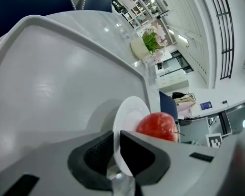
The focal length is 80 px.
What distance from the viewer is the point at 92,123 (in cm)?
12.1

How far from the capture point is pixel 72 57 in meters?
0.112

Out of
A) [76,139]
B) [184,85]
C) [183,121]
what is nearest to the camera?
[76,139]

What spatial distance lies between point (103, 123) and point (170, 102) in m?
0.905

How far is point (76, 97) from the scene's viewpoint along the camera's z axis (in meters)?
0.109

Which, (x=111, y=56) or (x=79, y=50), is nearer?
(x=79, y=50)

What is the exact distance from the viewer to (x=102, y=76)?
16.1cm

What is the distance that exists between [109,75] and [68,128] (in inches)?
5.34

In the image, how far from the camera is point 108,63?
0.182m

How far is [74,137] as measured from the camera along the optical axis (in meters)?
0.093

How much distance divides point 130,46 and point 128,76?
259mm

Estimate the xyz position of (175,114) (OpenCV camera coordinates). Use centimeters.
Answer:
(53.6, 17.5, 73.1)

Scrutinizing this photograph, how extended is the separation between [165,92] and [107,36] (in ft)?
14.112

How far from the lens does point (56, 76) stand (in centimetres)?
8.9

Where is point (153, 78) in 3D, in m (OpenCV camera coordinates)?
(0.252, -0.154, 0.607)

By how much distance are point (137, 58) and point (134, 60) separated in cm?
6.4

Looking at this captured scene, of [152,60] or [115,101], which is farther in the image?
[152,60]

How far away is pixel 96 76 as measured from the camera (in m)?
0.148

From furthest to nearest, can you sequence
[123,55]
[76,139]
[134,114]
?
[123,55] > [134,114] > [76,139]

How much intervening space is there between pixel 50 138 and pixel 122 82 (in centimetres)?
19.0

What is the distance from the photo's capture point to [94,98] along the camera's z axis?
5.28 inches

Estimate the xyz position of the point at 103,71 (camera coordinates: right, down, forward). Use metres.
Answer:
(-0.042, -0.058, 0.165)

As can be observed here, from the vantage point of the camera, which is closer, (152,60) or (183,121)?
(152,60)
